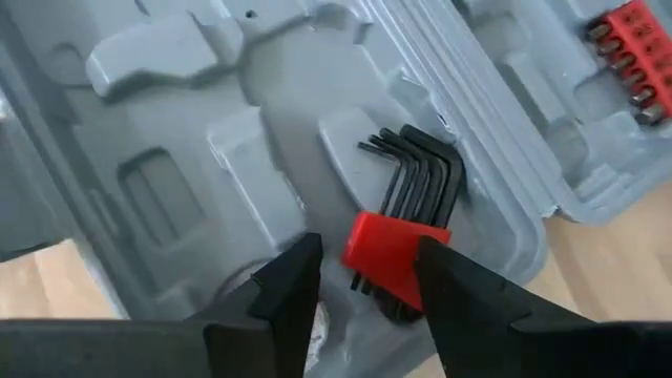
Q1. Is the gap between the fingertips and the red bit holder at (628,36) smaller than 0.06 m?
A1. no

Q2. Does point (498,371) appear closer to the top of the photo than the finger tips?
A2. no

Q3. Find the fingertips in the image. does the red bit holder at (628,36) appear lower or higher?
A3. higher

